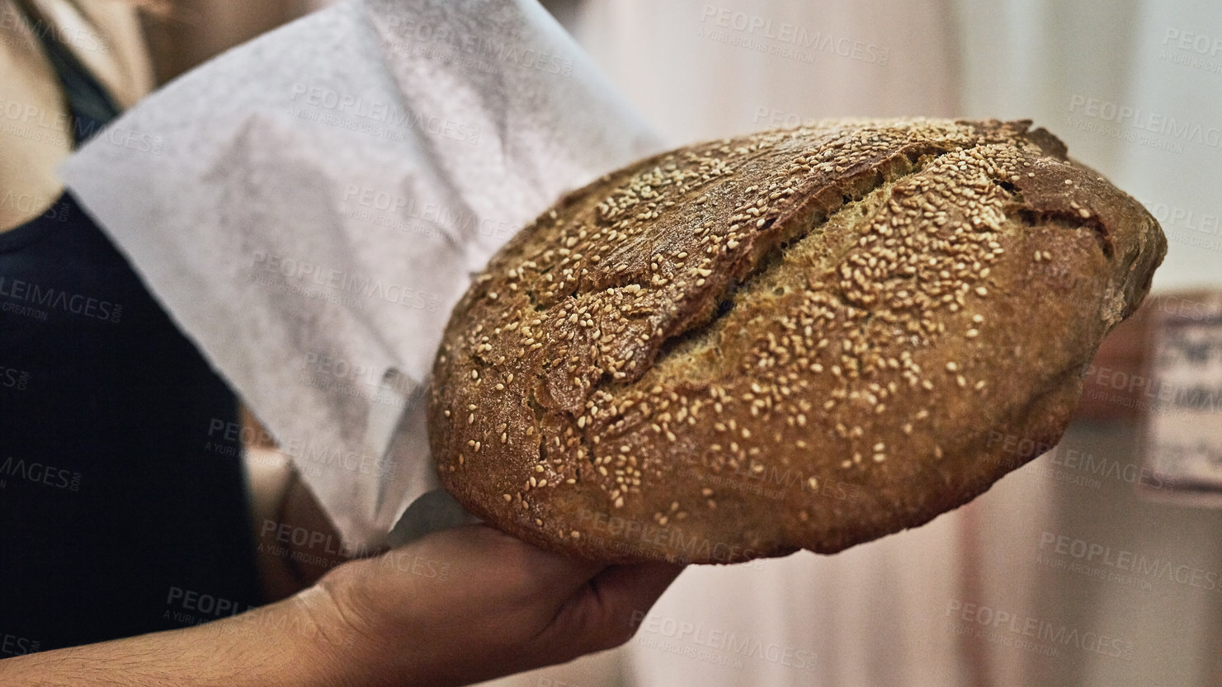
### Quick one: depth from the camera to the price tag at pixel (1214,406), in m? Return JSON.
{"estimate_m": 0.47}

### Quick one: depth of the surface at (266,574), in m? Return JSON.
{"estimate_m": 0.61}

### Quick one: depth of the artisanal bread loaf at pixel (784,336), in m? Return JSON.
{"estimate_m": 0.32}

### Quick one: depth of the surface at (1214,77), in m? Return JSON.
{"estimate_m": 0.49}

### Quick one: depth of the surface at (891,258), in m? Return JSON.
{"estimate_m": 0.32}

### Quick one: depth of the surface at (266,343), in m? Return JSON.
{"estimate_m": 0.47}

